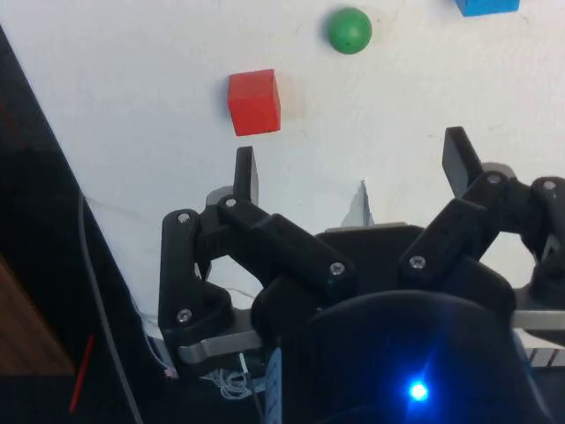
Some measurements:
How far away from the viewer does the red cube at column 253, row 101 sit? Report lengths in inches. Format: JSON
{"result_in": 22.0}
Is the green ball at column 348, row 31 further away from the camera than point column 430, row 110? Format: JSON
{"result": false}
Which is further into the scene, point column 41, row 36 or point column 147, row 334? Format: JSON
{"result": "point column 147, row 334"}
